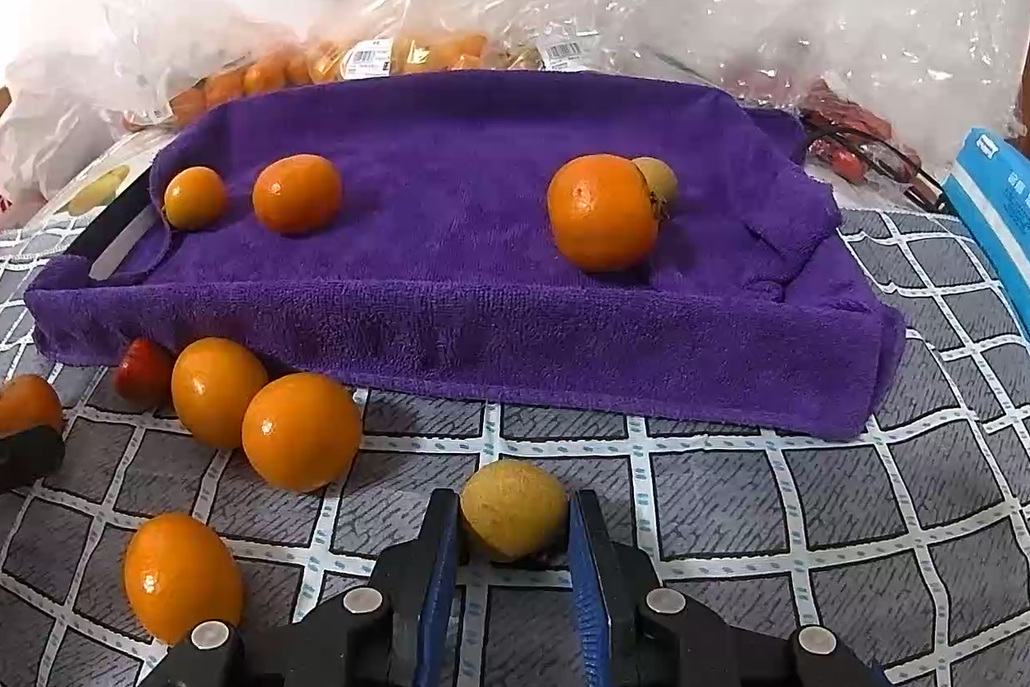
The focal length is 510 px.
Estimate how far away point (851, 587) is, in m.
0.104
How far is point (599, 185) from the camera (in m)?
0.157
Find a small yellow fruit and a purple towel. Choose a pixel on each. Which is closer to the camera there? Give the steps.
Small yellow fruit: at (515, 508), depth ≈ 10.8 cm
Purple towel: at (438, 286), depth ≈ 12.8 cm
Compare the depths: 10.8 < 12.8
Closer: small yellow fruit
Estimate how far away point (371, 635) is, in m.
0.070
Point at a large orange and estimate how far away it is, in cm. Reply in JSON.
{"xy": [215, 375], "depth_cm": 12.7}
